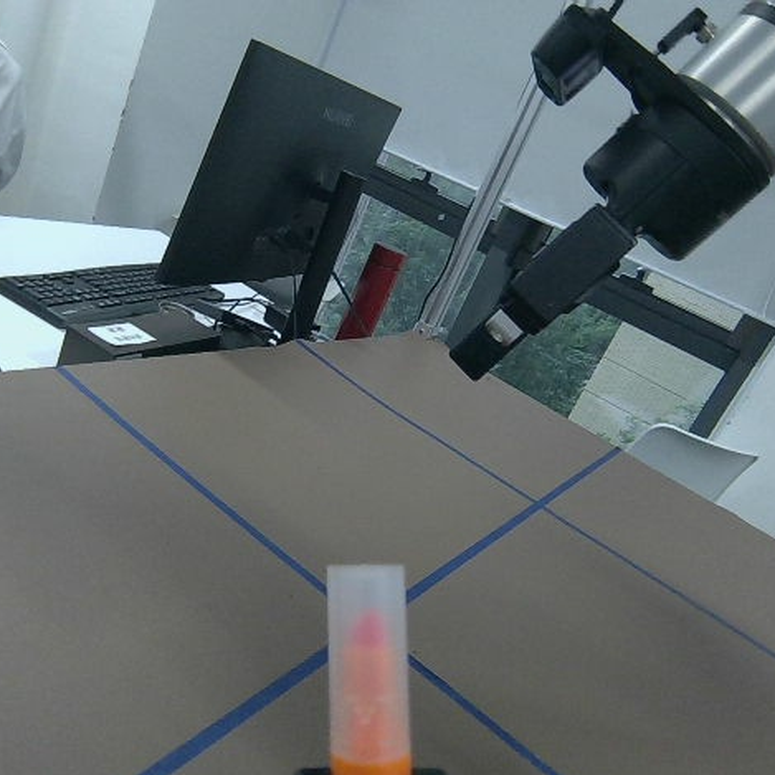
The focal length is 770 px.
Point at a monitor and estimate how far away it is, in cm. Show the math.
Pixel: (296, 141)
Endpoints: (240, 281), (325, 73)
Span in the image = sqrt((325 - 240)^2 + (281 - 73)^2) = 225 px
Actual span: about 31.1 cm
Distance = focal length * actual span / span in the image = 770 * 31.1 / 225 = 106.4 cm
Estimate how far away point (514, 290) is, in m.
0.381
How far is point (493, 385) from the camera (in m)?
1.283
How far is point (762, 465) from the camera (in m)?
2.177
